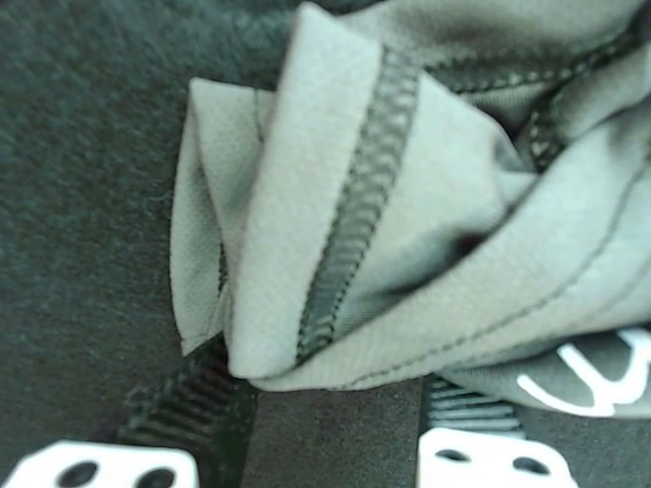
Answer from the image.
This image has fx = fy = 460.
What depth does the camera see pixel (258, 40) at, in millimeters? 94 millimeters
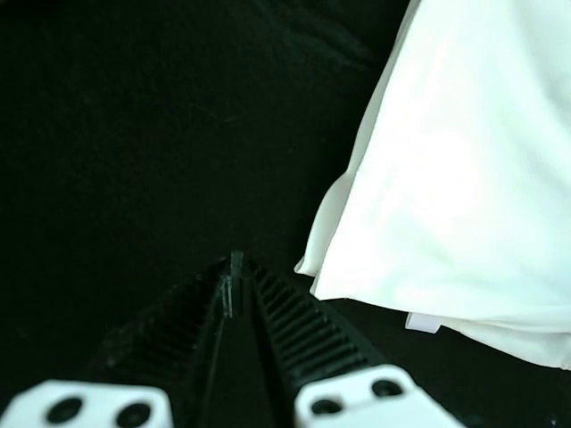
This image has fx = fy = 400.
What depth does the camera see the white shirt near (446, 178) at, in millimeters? 168 millimeters
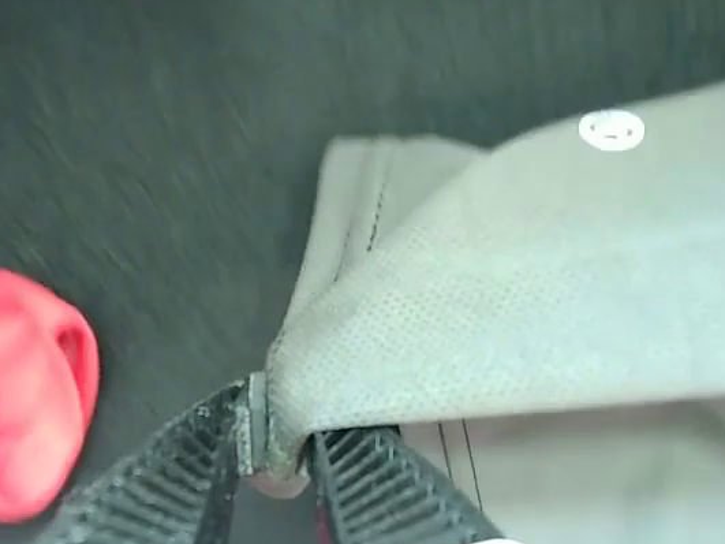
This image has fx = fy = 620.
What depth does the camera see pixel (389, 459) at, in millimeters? 101 millimeters
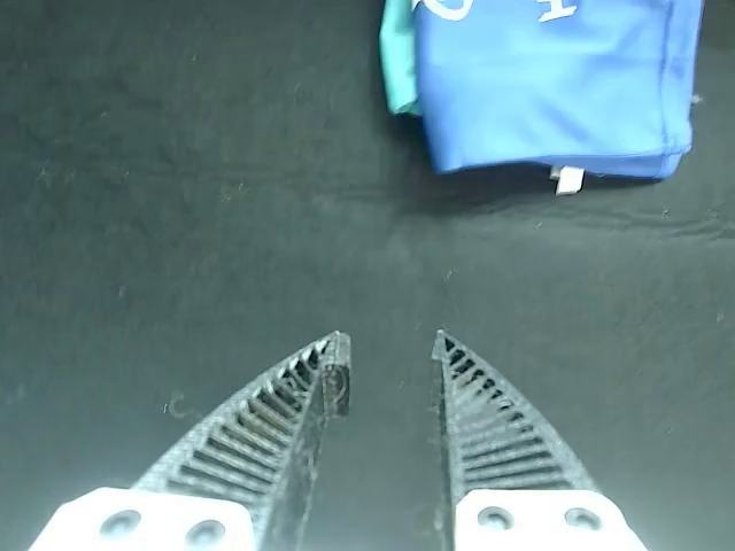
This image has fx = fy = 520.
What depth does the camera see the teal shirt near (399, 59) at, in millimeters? 318 millimeters
